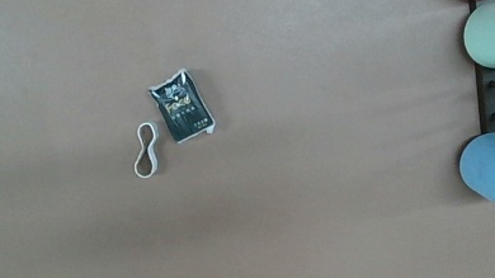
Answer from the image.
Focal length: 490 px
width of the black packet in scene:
5.2 cm
